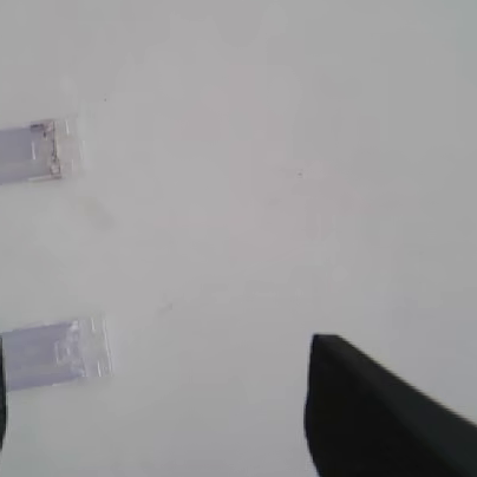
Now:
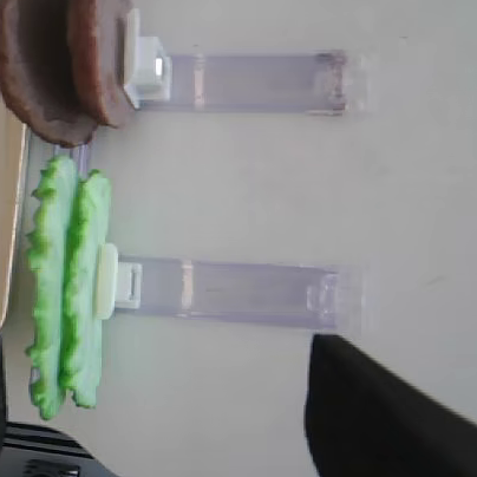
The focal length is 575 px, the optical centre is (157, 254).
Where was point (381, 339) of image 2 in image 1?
[129, 377]
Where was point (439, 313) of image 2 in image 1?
[174, 342]
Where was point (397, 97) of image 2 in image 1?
[105, 155]
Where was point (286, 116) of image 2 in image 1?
[11, 187]
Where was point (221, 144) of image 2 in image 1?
out of view
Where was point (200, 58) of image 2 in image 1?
out of view
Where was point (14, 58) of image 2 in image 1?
out of view
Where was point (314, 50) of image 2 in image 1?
[26, 123]
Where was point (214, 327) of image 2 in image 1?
out of view
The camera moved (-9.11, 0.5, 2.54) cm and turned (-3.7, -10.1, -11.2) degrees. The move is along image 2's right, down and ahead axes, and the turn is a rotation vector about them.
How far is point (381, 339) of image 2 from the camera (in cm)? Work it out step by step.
Match in image 1: (129, 377)
Lens distortion: small
Without the rotation = (129, 377) rotated by (3.7, 10.1, 11.2) degrees = (210, 341)
Disparity in x = 210 - 381 = -171 px
Pixels from centre = 210 - 157 = 53 px
Depth = (focal length · move right - pixels from centre · move ahead) / disparity = (575 · (-9.11) - 53 · 2.54) / (-171) = (-5238.25 - 134.62) / (-171) = -5372.87 / (-171) = 31.4 cm
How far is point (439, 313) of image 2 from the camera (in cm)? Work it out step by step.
Match in image 1: (174, 342)
Lens distortion: small
Without the rotation = (174, 342) rotated by (3.7, 10.1, 11.2) degrees = (262, 317)
Disparity in x = 262 - 439 = -177 px
Pixels from centre = 262 - 157 = 105 px
Depth = (focal length · move right - pixels from centre · move ahead) / disparity = (575 · (-9.11) - 105 · 2.54) / (-177) = (-5238.25 - 266.7) / (-177) = -5504.95 / (-177) = 31.1 cm
